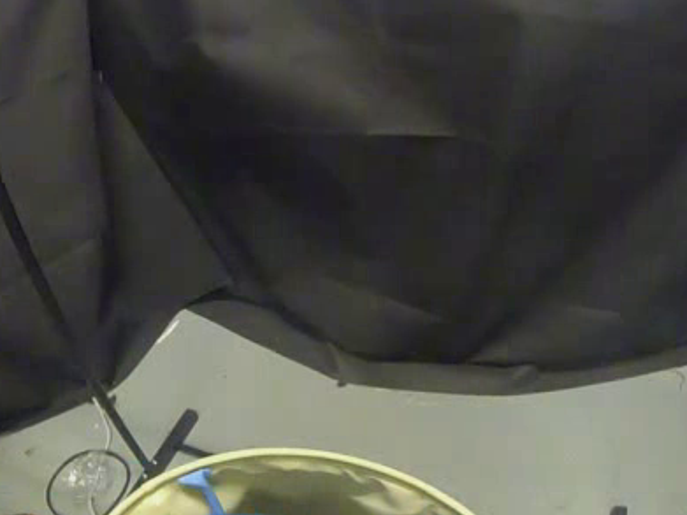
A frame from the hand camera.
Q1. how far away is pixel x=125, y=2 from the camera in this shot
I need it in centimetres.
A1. Its depth is about 88.7 centimetres.

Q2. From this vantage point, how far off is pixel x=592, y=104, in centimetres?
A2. It's about 76.0 centimetres away.

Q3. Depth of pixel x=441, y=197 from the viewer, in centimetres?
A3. 88.8 centimetres.

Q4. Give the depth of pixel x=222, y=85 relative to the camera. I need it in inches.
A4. That's 34.5 inches.

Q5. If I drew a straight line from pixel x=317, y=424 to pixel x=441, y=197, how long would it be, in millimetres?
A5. Roughly 526 millimetres in a straight line.

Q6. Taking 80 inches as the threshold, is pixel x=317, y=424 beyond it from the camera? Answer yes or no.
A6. No.

